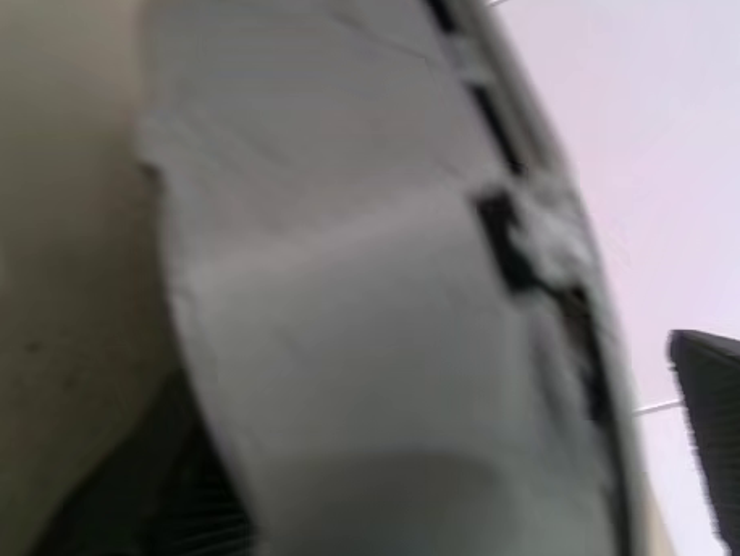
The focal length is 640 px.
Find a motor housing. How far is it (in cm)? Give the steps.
Position in the image: (377, 325)
Endpoints: (191, 376), (600, 255)
Apparent size = √((600 - 191)² + (376 - 255)²) = 427 px
Physical size ≈ 4.3 cm
Distance = focal length × physical size / apparent size = 640 × 4.3 / 427 = 6.4 cm
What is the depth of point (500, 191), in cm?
6.5
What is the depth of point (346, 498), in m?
0.063
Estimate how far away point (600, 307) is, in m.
0.066
